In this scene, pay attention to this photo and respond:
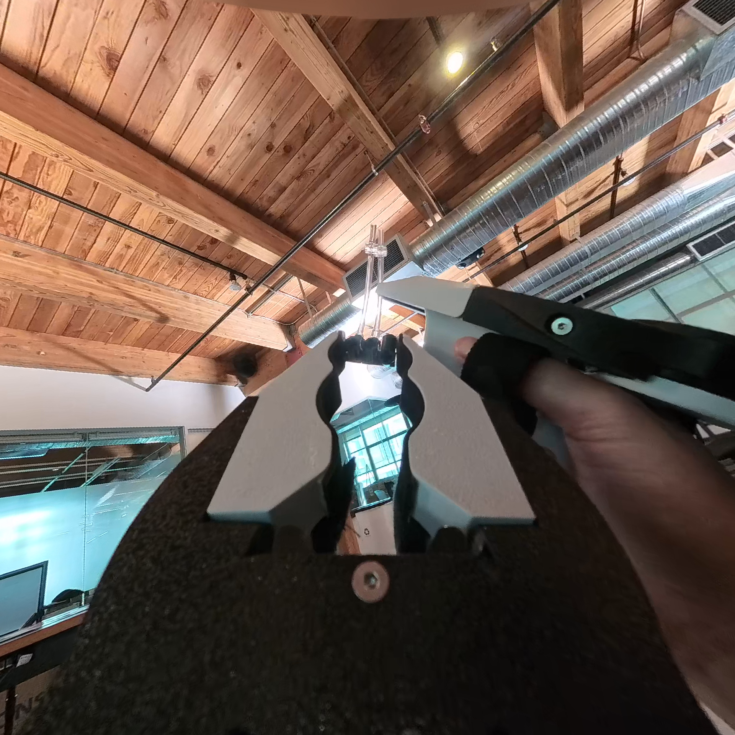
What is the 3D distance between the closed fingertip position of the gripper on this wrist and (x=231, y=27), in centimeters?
252.0

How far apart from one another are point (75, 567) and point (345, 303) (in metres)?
3.44

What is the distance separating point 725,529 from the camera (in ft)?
0.26

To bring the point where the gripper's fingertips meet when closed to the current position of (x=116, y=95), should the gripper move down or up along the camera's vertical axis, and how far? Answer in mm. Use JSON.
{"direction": "up", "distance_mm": 1571}

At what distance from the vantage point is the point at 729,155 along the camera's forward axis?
11.090ft

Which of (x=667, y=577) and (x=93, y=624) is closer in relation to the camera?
(x=93, y=624)

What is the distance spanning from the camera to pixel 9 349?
296.5cm

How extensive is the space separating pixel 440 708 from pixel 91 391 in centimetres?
455.2

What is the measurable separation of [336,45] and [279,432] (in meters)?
2.70

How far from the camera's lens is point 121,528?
3.13 meters

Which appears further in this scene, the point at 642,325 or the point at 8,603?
the point at 8,603

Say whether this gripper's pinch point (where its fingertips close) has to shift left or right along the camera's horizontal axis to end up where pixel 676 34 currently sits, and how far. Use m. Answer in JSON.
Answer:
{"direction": "right", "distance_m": 1.906}

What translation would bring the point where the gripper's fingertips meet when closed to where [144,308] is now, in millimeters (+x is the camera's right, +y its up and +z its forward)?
(-2099, 541, 2750)

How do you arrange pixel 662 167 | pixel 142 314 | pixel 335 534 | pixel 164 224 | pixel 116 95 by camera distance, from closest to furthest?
pixel 335 534
pixel 116 95
pixel 164 224
pixel 142 314
pixel 662 167

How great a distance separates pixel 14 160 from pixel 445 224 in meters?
2.94

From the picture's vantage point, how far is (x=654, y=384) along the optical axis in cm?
9.4

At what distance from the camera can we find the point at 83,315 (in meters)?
3.17

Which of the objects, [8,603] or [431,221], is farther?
[431,221]

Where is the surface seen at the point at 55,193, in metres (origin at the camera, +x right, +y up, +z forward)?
(-2.166, 1.209, 2.142)

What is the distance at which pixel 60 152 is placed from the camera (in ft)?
5.43

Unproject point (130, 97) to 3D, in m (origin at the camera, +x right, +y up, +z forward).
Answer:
(-1.397, 1.595, 1.819)

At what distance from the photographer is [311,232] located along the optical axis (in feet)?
7.92

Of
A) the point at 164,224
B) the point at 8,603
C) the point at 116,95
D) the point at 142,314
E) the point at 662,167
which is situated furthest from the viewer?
the point at 662,167

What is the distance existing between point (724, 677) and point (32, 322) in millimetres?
4576

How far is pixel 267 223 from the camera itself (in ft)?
9.43

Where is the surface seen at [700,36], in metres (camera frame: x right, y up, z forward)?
(1.913, 1.898, 1.770)
